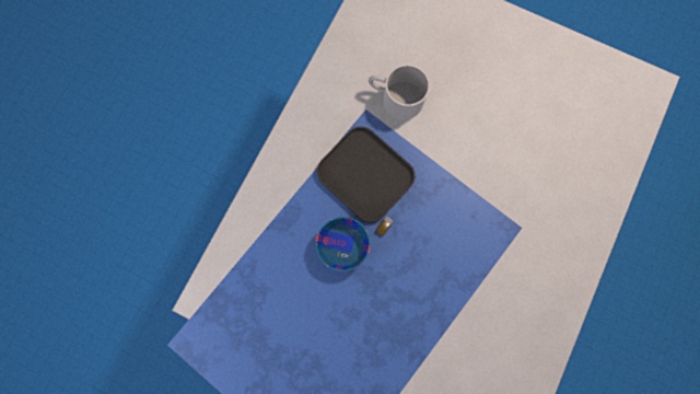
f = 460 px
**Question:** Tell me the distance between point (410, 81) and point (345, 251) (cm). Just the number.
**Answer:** 38

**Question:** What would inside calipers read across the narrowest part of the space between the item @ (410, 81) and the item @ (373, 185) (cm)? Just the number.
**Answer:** 5

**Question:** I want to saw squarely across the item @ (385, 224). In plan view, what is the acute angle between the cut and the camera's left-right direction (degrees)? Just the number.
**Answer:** 37

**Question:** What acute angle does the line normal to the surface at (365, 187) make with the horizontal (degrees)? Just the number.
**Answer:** 90

